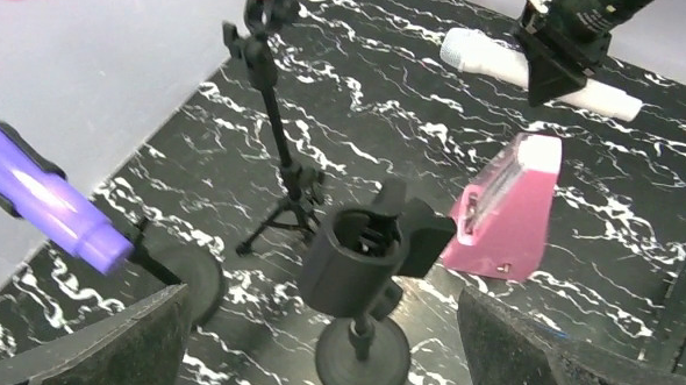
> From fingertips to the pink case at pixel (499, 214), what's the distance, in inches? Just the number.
13.6
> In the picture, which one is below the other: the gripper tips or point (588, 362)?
point (588, 362)
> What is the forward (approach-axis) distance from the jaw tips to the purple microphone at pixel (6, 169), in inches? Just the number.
4.7
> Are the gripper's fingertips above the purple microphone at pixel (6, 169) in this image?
no
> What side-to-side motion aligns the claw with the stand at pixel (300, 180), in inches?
1.1 left
